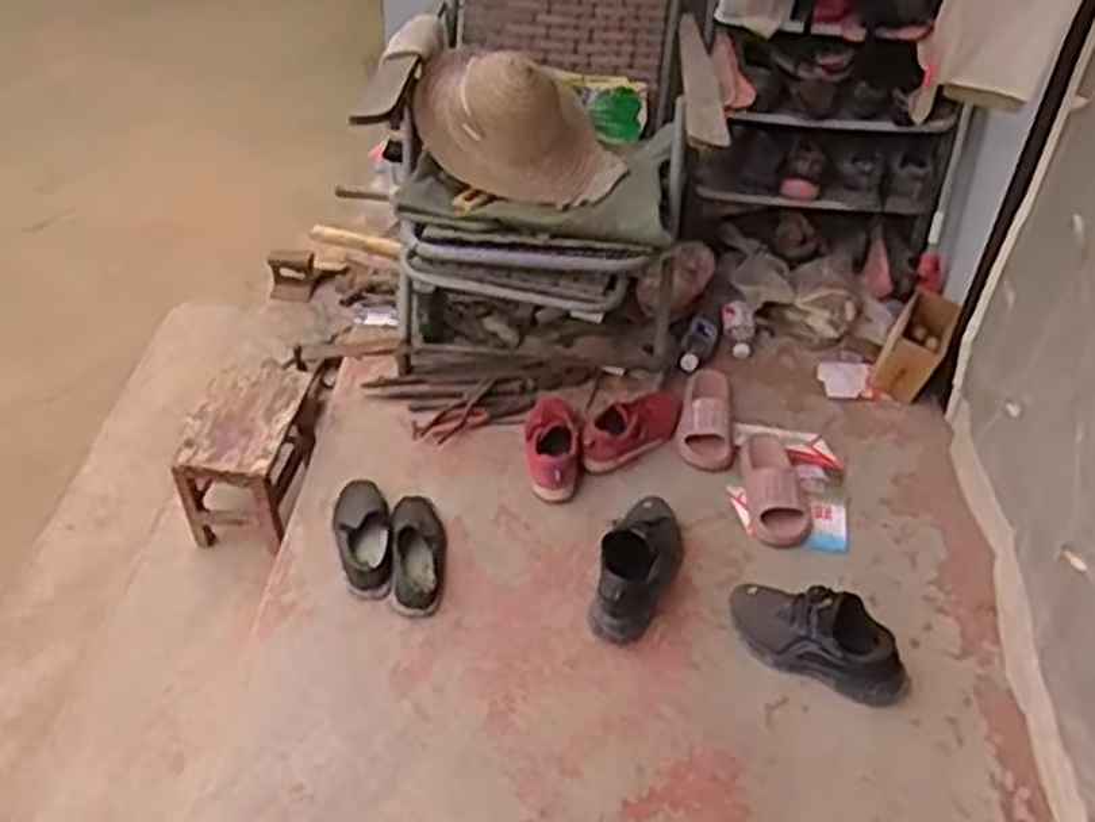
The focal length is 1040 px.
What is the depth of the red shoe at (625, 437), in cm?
192.8
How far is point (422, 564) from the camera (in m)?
1.677
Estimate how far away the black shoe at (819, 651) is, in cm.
157.1
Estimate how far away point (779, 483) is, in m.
1.806
